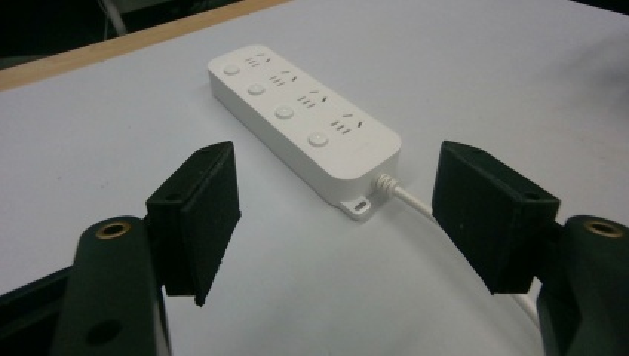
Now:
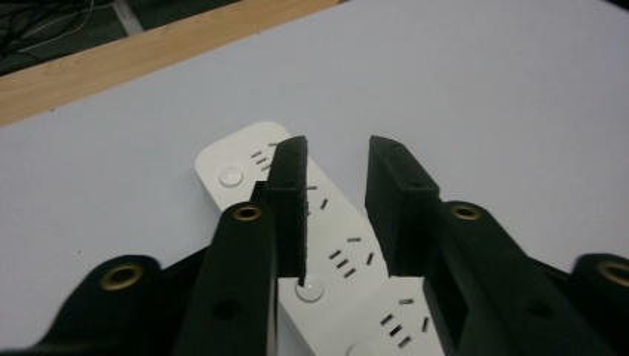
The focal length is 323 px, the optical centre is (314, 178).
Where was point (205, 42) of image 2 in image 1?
[208, 25]
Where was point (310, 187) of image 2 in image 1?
[284, 71]
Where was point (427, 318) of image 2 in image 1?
[362, 120]
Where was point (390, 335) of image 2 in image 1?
[337, 129]
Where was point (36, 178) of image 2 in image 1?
[94, 96]
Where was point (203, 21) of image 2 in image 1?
[206, 15]
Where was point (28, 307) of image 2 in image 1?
[98, 154]
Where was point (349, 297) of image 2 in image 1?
[311, 115]
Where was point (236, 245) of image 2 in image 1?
on the gripper
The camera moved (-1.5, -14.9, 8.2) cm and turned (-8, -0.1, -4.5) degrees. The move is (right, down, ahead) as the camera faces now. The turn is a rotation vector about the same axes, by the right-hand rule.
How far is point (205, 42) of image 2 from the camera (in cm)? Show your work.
Match in image 1: (208, 25)
Lens distortion: small
Without the rotation = (208, 25) rotated by (8, 0.1, 4.5) degrees = (215, -43)
Shift in y = -43 - 42 = -85 px
Pixels from centre = -43 - 178 = -221 px
Depth = (focal length · move down - pixels from centre · move ahead) / shift = (323 · (-14.9) - (-221) · 8.2) / (-85) = (-4812.7 - (-1812.2)) / (-85) = -3000.5 / (-85) = 35.3 cm
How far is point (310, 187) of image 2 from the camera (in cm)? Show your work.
Match in image 1: (284, 71)
Lens distortion: small
Without the rotation = (284, 71) rotated by (8, 0.1, 4.5) degrees = (294, 16)
Shift in y = 16 - 187 = -171 px
Pixels from centre = 16 - 178 = -162 px
Depth = (focal length · move down - pixels from centre · move ahead) / shift = (323 · (-14.9) - (-162) · 8.2) / (-171) = (-4812.7 - (-1328.4)) / (-171) = -3484.3 / (-171) = 20.4 cm
